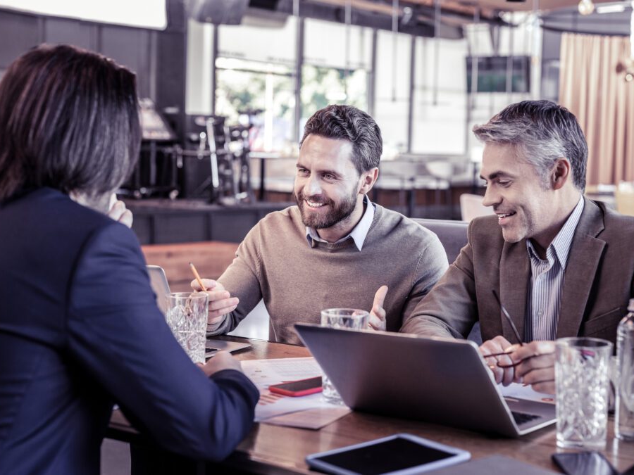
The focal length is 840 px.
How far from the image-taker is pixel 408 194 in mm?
13416

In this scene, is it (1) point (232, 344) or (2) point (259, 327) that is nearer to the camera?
(1) point (232, 344)

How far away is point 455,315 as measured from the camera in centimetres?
213

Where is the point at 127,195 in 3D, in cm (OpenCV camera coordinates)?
(-244, -53, 1084)

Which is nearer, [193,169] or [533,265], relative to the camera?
[533,265]

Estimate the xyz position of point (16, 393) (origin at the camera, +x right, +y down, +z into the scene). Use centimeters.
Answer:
(-42, 22, 118)

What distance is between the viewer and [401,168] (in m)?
12.7

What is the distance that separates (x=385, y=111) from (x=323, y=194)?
13.0 metres

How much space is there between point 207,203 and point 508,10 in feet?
20.0

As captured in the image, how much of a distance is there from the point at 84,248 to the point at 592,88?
13.0m

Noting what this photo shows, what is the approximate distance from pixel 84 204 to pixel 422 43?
14653mm

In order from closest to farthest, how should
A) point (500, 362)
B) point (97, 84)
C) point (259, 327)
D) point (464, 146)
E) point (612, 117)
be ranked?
point (97, 84), point (500, 362), point (259, 327), point (612, 117), point (464, 146)

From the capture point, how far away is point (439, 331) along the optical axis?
2.02 metres

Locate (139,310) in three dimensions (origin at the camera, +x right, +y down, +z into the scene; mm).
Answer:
(-254, 105, 1204)

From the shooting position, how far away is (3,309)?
3.91ft

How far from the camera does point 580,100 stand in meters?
13.2

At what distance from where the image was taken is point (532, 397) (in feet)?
5.28

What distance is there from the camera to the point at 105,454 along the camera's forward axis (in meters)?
3.48

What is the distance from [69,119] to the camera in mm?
1241

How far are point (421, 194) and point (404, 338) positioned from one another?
1328 centimetres

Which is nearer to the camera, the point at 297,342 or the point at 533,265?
the point at 533,265

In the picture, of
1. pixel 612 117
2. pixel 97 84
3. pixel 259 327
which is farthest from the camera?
pixel 612 117

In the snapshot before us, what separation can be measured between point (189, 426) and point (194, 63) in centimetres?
1163
